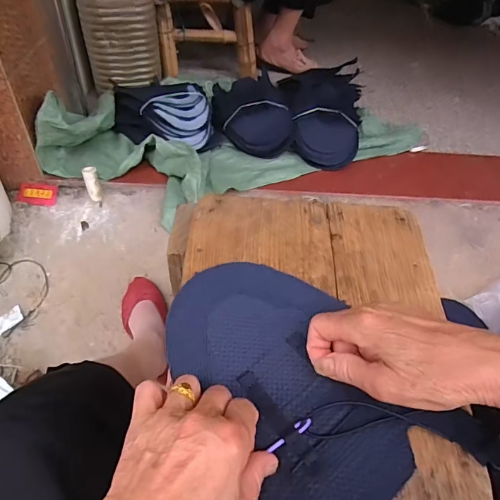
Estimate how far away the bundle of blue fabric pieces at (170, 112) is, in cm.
108.0
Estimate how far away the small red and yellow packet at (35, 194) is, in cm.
97.7
